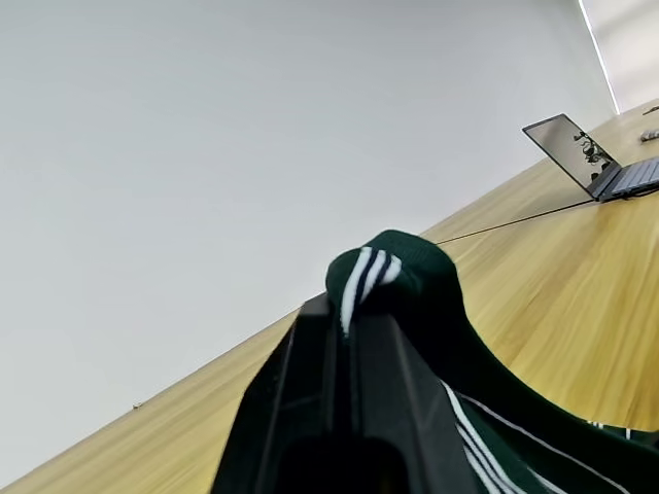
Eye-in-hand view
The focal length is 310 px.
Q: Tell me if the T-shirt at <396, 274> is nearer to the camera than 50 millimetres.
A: No.
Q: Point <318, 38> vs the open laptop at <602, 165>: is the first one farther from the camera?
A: Yes.
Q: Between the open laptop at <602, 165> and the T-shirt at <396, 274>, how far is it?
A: 800 millimetres
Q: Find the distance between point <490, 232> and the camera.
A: It's about 707 millimetres away.
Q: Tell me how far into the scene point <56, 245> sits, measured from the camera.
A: I'd say 628 millimetres.
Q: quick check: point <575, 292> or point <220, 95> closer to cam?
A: Point <575, 292> is closer to the camera.
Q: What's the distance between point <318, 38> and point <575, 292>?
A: It comes to 887 millimetres.
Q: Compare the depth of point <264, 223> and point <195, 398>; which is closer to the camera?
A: Point <195, 398> sits closer.
